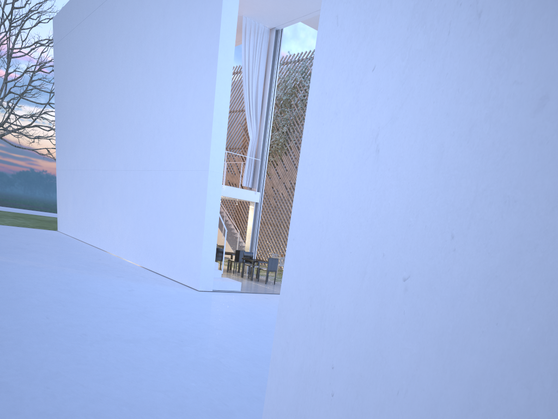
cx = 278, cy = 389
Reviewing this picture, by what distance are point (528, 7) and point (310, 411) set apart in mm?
806

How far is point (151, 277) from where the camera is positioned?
6136 mm

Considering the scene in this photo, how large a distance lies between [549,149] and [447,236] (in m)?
0.18

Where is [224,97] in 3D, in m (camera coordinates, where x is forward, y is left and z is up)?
(4.99, 0.60, 3.25)

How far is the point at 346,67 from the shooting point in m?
0.91

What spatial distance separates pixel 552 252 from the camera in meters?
0.65

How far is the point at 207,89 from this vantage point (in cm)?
503

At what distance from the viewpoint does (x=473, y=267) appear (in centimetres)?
74

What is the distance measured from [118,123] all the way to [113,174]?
78 cm

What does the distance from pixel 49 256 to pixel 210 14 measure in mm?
3865

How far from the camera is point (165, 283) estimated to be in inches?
230

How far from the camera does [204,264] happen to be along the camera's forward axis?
557 centimetres

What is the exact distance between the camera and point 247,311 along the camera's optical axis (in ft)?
15.9

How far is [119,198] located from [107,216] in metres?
0.74

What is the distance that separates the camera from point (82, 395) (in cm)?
221

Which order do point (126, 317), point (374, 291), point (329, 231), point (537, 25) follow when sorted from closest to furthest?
point (537, 25), point (374, 291), point (329, 231), point (126, 317)

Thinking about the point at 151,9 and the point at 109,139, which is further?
the point at 109,139

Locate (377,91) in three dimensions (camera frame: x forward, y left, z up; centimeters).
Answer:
(86, -19, 57)

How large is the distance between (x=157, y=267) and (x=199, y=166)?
5.72 ft

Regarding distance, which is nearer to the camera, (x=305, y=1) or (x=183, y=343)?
(x=183, y=343)

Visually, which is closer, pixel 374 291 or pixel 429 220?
pixel 429 220

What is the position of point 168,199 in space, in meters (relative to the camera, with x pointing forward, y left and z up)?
(6.09, 1.51, 2.58)

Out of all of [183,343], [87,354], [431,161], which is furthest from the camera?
[183,343]
